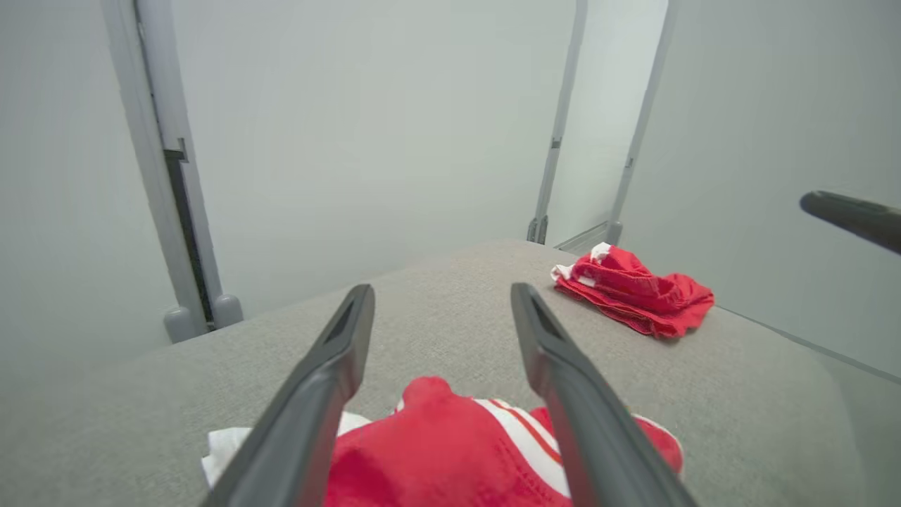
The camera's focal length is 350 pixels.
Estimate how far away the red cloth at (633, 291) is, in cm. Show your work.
Real size ≈ 15.5 cm
Endpoints: (572, 266), (702, 320)
Size in the image = √((702 - 572)² + (320 - 266)²) = 141 px
Depth = focal length × real size / size in the image = 350 × 15.5 / 141 = 38.5 cm
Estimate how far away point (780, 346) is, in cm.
37.6
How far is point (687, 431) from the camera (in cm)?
26.4
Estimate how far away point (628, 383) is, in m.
0.300
